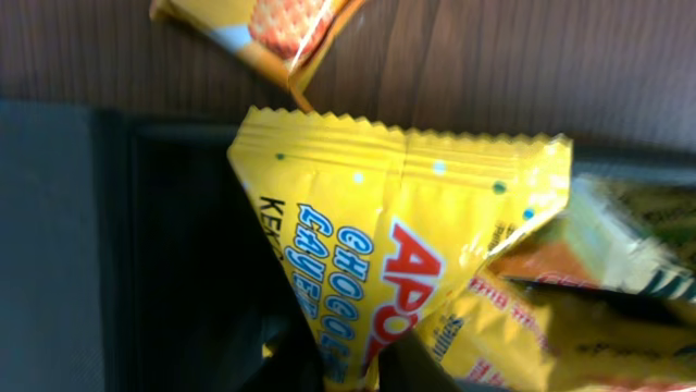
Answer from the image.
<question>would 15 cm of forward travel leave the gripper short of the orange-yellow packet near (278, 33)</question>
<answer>no</answer>
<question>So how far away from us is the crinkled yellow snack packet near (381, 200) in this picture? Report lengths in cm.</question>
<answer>6.0</answer>
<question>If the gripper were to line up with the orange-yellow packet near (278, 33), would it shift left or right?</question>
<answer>left</answer>
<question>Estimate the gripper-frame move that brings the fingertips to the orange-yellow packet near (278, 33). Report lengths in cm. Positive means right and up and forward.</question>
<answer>-2.3, 7.0, 5.9</answer>
